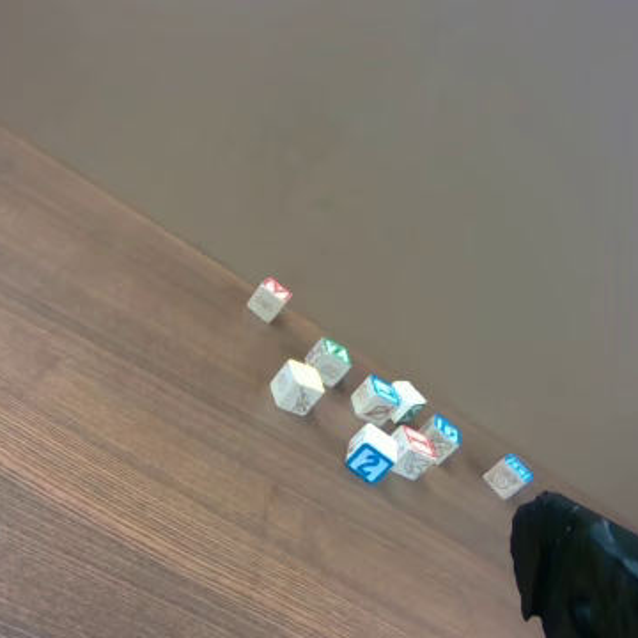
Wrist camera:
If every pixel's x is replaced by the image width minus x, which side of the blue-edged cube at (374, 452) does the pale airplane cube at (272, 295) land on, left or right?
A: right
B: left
A: right
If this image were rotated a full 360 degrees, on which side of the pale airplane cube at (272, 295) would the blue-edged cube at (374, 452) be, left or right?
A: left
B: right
B: right
